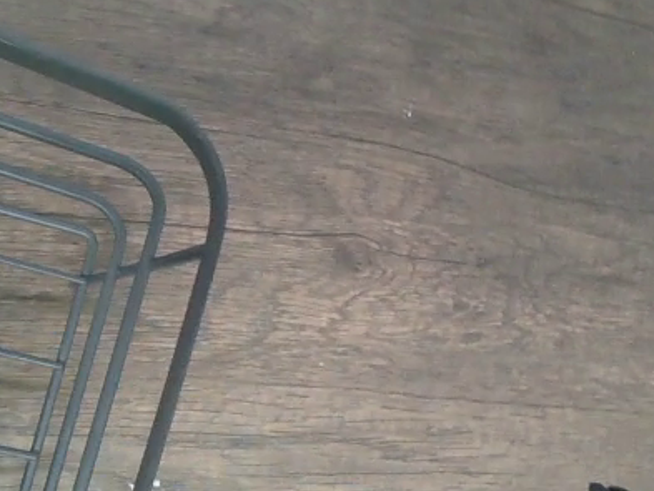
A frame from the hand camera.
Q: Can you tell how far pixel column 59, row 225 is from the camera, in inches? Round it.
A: Approx. 9 inches
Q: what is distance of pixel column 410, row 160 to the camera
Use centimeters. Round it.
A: Approx. 30 centimeters
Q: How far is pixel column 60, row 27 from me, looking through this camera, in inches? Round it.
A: Approx. 9 inches
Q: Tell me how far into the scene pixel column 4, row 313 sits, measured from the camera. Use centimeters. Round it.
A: Approx. 22 centimeters
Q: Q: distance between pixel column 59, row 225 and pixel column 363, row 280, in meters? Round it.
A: Approx. 0.13 meters
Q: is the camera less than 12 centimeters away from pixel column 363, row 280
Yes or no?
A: No
